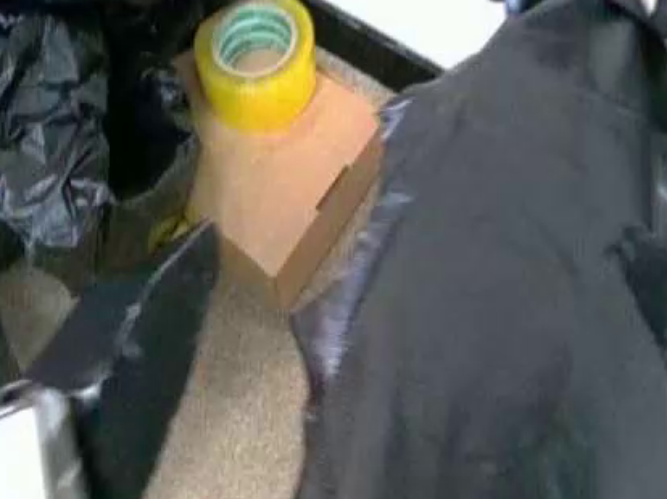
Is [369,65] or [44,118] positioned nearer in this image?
[44,118]

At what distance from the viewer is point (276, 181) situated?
51.0cm

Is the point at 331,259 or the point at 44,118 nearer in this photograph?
the point at 44,118

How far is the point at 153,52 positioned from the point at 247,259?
0.17 metres

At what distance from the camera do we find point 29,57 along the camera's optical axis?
15.07 inches

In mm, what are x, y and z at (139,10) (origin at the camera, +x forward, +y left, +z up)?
(455, 166, 155)

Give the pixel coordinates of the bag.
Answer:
(514, 330)

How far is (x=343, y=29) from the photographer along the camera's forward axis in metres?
0.59

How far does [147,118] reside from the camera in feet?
1.53

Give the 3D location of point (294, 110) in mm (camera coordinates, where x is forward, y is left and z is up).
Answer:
(535, 39, 107)

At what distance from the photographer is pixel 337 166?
1.686 ft

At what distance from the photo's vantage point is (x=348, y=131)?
1.754 ft

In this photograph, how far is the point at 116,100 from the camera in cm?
47.3

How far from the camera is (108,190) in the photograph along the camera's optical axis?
0.37 meters

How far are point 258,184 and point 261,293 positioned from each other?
0.08 meters

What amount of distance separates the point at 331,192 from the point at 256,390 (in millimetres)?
154

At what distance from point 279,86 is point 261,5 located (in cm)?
8.2
